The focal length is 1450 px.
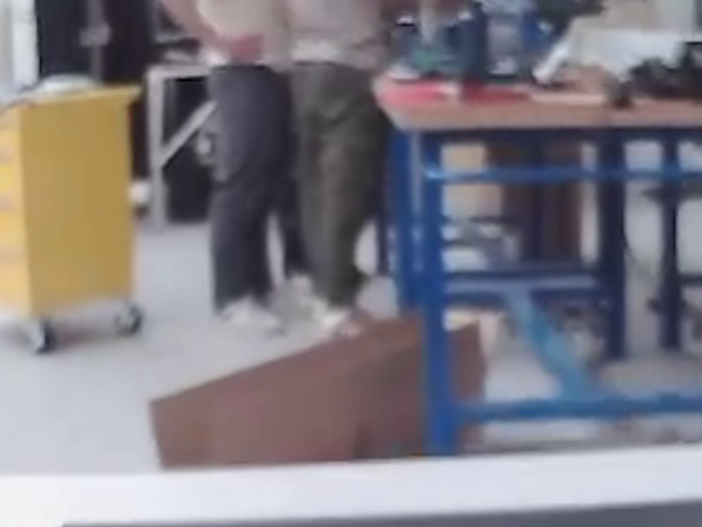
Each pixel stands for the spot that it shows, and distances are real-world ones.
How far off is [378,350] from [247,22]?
2.053 meters

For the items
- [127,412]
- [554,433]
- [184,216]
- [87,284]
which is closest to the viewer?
[554,433]

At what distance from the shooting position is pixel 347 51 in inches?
188.57

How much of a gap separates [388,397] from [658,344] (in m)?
1.639

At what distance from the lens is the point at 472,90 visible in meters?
3.253

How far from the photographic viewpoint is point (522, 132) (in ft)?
11.171

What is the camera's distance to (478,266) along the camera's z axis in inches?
213.02

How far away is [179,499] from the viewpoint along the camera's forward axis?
3.567 feet

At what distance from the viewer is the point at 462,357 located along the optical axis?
3.621m

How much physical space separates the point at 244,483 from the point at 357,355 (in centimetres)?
217.0

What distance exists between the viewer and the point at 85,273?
16.626 ft

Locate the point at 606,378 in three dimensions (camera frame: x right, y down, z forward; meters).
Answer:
(0.774, 0.345, 4.336)

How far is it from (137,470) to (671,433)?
1.413 meters

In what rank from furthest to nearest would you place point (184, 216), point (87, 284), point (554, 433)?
point (184, 216) → point (87, 284) → point (554, 433)

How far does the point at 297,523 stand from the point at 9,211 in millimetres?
4016

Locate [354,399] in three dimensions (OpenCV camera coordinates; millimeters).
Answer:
(9, 309, 3293)

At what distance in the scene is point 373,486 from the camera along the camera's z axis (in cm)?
110.0

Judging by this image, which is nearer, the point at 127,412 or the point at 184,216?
the point at 127,412

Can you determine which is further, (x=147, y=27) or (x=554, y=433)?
(x=147, y=27)

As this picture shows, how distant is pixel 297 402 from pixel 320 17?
196.8 centimetres

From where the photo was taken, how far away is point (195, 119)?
23.122 ft

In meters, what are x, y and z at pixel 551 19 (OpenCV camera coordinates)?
(0.482, -0.594, 3.438)
